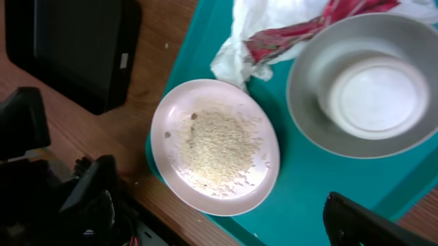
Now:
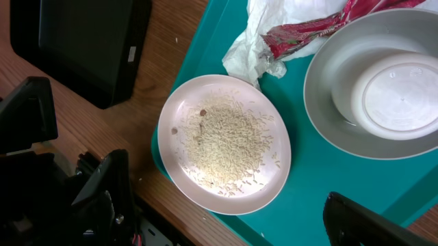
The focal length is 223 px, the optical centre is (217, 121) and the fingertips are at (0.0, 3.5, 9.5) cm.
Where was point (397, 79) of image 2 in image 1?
[370, 81]
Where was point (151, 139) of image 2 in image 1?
[145, 143]
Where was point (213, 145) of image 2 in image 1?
[205, 148]
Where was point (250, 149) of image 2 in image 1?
[240, 151]
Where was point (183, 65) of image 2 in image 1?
[173, 70]
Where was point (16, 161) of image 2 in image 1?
[13, 168]
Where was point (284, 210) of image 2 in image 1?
[276, 210]
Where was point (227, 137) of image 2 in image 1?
[218, 139]
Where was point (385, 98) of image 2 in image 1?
[359, 100]
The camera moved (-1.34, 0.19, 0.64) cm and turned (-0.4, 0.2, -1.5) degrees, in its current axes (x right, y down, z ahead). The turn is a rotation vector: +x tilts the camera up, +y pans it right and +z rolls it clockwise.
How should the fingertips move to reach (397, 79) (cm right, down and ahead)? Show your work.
Same point in image 1: (370, 81)
Lens distortion: small
With the camera's turn undone = (370, 81) rotated by (0.4, -0.2, 1.5) degrees = (370, 83)
Parallax in x = 370 - 397 = -27 px
Pixels from centre = 370 - 217 = 153 px
Depth = (focal length * move right - pixels from centre * move ahead) / parallax = (223 * (-1.34) - 153 * 0.64) / (-27) = (-298.82 - 97.92) / (-27) = -396.74 / (-27) = 14.7 cm
Right of the camera ~ 12.1 cm
Down from the camera ~ -2.8 cm
From the fingertips = (right, down, depth) - fingertips = (12.1, -2.8, 14.7) - (0.0, 3.5, 9.5) = (12.1, -6.3, 5.2) cm
Between the fingers? no
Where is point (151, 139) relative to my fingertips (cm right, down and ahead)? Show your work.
Same point in image 1: (145, 143)
Lens distortion: small
With the camera's turn undone = (145, 143) rotated by (0.4, -0.2, 1.5) degrees = (144, 140)
Parallax in x = 144 - 151 = -7 px, too small to triangulate
Depth by eye ~ 34.2 cm
Right of the camera = (x - centre x) * depth / focal length = (151 - 217) * 34.2 / 223 = -10.1 cm
Down from the camera = (y - centre y) * depth / focal length = (139 - 121) * 34.2 / 223 = 2.8 cm
From the fingertips = (right, down, depth) - fingertips = (-10.1, 2.8, 34.2) - (0.0, 3.5, 9.5) = (-10.1, -0.7, 24.7) cm
Between the fingers? no
